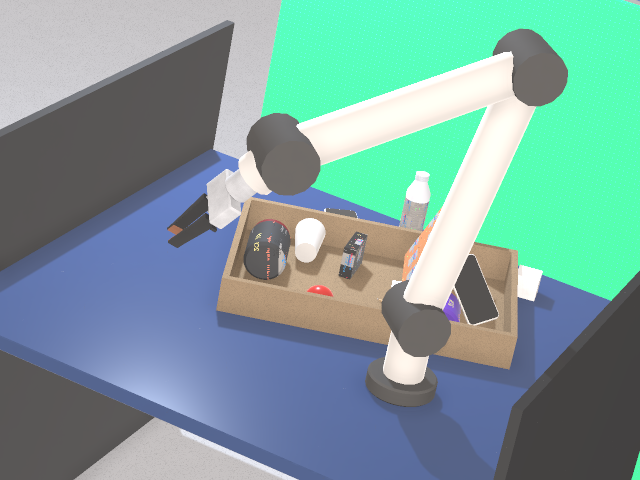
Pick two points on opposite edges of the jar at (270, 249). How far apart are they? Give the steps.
True size: about 8.5 cm
Edges: (247, 244), (287, 254)
Size in the image = sqrt((287 - 247)^2 + (254 - 244)^2) = 41 px
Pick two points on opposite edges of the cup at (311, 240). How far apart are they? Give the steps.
True size: about 5.7 cm
Edges: (295, 235), (320, 244)
Size in the image = sqrt((320 - 295)^2 + (244 - 235)^2) = 27 px
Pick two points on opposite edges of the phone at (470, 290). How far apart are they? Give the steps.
True size: about 6.6 cm
Edges: (457, 296), (486, 285)
Size in the image = sqrt((486 - 457)^2 + (296 - 285)^2) = 31 px
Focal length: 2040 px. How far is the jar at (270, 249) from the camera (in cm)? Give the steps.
Distance = focal length * true size / size in the image = 2040 * 8.5 / 41 = 422.9 cm
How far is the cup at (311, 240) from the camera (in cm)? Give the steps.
Distance = focal length * true size / size in the image = 2040 * 5.7 / 27 = 430.7 cm
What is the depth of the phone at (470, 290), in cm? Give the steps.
Distance = focal length * true size / size in the image = 2040 * 6.6 / 31 = 434.3 cm
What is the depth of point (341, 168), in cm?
499.1
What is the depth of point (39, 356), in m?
3.82
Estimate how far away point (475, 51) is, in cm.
472.6
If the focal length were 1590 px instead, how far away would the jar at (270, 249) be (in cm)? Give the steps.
Distance = focal length * true size / size in the image = 1590 * 8.5 / 41 = 329.6 cm
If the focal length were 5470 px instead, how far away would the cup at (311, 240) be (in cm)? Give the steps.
Distance = focal length * true size / size in the image = 5470 * 5.7 / 27 = 1154.8 cm
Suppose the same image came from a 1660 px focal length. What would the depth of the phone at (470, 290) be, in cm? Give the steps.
Distance = focal length * true size / size in the image = 1660 * 6.6 / 31 = 353.4 cm
